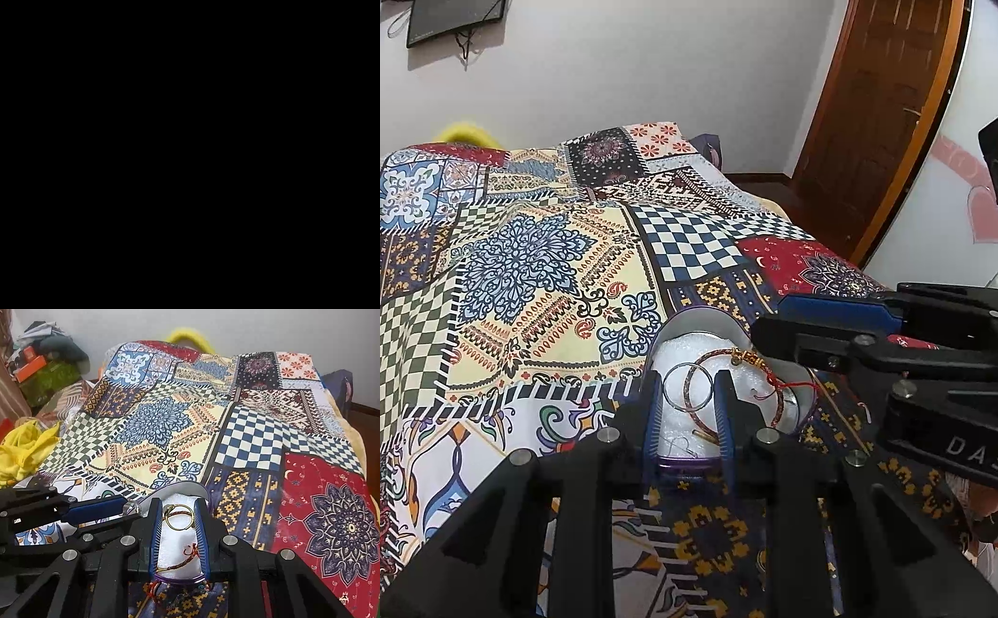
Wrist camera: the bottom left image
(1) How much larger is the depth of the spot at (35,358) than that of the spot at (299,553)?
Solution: around 757 millimetres
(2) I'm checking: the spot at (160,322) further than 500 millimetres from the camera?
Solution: yes
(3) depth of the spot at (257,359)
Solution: around 542 millimetres
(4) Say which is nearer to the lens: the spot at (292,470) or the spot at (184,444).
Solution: the spot at (292,470)
